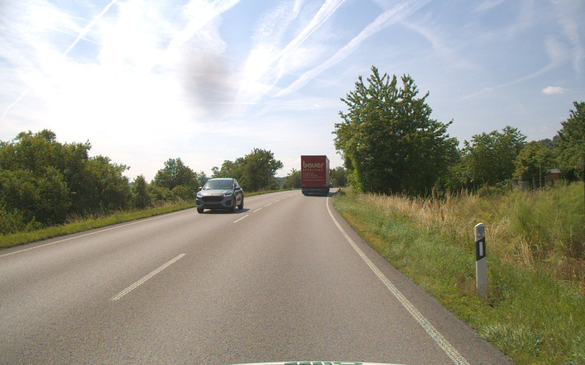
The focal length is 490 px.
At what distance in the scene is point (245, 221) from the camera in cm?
1845

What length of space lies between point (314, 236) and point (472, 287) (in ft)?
23.1

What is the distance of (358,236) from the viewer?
13.9 m

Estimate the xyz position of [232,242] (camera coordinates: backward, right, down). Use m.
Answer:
(-12.11, -1.59, 1.48)

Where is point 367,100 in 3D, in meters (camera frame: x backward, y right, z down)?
(-35.21, 5.06, -5.41)

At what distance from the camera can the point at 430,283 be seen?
726 cm

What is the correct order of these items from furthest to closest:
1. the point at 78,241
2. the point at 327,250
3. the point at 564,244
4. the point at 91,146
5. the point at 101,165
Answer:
the point at 101,165 → the point at 91,146 → the point at 78,241 → the point at 327,250 → the point at 564,244

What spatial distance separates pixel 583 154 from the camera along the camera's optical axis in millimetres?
44504

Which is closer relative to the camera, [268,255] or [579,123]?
[268,255]

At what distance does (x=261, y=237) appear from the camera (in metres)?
13.5

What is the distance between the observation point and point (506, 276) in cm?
675

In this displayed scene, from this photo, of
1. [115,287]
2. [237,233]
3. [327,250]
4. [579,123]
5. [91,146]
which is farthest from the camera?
[579,123]

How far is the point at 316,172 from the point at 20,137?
26.7 metres

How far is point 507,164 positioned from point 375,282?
182 feet

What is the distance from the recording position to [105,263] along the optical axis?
9.06 meters

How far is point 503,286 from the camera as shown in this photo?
6.67 meters

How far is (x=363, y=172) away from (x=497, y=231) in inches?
934

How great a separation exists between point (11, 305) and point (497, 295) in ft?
19.7

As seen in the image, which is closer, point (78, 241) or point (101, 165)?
point (78, 241)

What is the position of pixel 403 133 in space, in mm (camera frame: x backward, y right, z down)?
(-34130, 7378, -3076)

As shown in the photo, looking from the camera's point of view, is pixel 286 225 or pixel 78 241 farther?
pixel 286 225

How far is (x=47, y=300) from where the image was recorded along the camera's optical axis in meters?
6.20

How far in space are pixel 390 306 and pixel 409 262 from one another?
3.24 m
